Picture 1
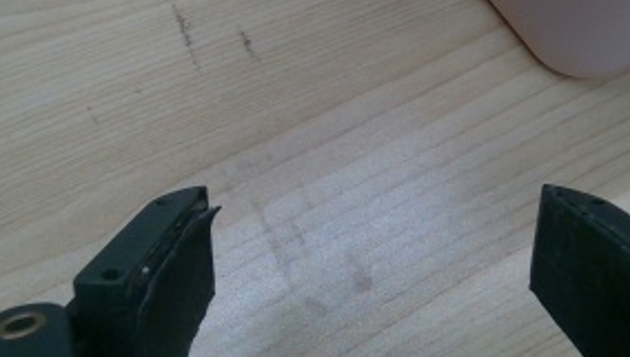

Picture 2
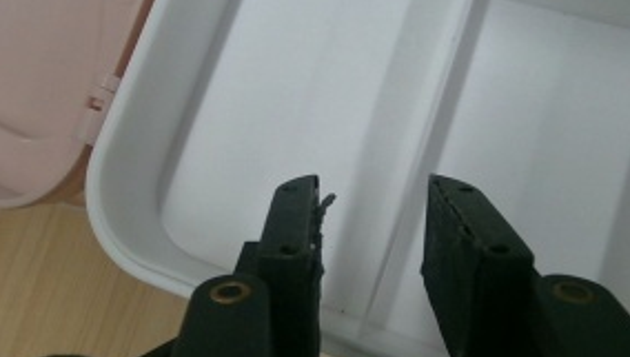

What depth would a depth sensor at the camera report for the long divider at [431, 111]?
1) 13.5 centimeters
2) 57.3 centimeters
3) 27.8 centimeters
1
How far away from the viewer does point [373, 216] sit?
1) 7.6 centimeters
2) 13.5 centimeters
2
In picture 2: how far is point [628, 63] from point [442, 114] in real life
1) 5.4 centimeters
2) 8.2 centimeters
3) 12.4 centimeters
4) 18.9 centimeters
1
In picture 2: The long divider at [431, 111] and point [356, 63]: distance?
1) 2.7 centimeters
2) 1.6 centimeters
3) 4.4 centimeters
1
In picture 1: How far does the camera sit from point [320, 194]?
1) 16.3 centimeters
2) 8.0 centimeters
1
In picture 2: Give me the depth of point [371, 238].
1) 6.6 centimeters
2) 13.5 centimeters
2
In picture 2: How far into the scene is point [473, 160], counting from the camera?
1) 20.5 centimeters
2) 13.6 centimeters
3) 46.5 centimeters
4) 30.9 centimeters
2
